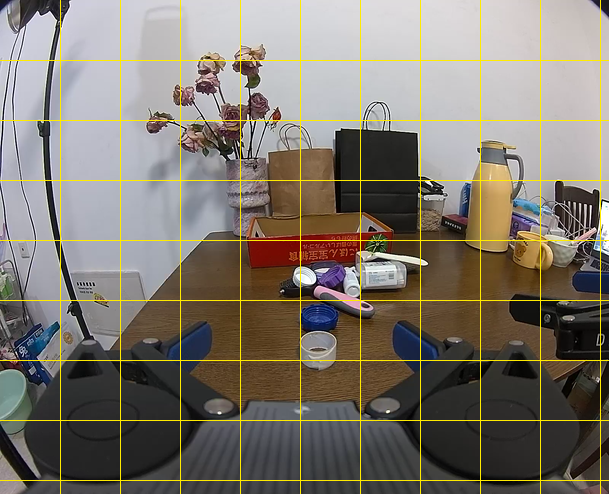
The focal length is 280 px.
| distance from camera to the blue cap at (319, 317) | 393 millimetres |
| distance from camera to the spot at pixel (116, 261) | 992 millimetres |
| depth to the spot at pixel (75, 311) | 669 millimetres |
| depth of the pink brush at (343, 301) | 430 millimetres |
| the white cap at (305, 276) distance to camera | 491 millimetres |
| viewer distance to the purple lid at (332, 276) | 490 millimetres |
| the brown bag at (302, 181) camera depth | 865 millimetres |
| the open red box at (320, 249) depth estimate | 615 millimetres |
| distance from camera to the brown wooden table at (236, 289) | 521 millimetres |
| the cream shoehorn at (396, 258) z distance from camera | 523 millimetres |
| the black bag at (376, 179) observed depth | 823 millimetres |
